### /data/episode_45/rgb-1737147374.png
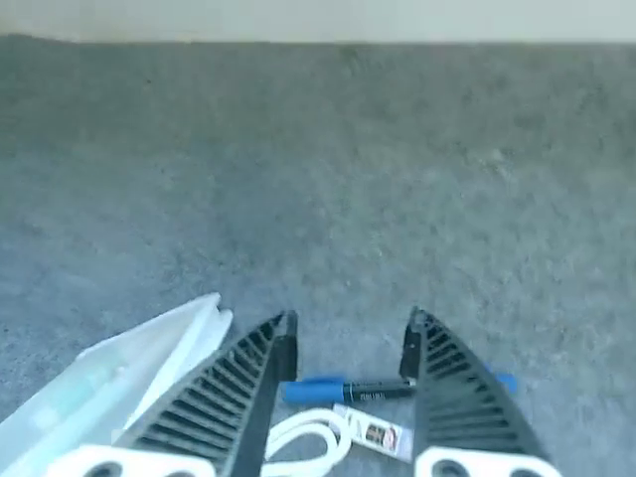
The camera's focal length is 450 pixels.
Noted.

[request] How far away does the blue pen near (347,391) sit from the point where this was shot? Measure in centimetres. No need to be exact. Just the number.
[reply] 28
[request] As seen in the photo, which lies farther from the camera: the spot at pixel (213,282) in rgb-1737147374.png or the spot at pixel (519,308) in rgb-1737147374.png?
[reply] spot at pixel (213,282) in rgb-1737147374.png
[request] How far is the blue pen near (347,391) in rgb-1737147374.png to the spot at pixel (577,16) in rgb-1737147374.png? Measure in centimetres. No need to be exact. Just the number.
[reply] 31
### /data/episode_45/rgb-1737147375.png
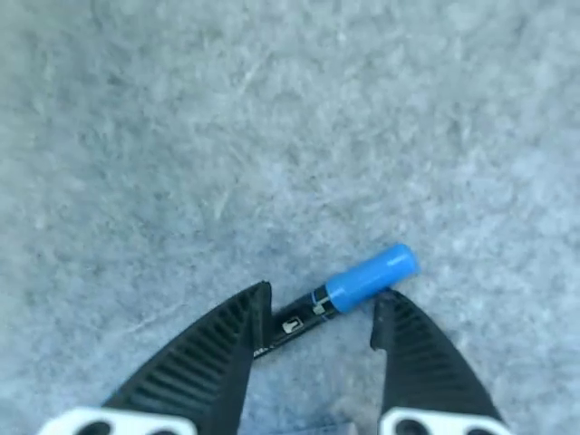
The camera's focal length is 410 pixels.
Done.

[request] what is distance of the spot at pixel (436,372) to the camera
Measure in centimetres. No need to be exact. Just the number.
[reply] 9
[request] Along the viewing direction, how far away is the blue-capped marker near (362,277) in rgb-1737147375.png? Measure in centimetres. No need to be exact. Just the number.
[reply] 12
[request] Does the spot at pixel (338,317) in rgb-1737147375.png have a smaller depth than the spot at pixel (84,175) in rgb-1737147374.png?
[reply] Yes.
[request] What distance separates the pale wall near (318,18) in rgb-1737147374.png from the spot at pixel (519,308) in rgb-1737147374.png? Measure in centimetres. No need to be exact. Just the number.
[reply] 28
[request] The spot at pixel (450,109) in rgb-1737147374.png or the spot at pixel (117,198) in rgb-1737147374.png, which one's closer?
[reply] spot at pixel (450,109) in rgb-1737147374.png
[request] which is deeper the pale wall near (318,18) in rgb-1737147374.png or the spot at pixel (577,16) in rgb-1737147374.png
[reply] pale wall near (318,18) in rgb-1737147374.png
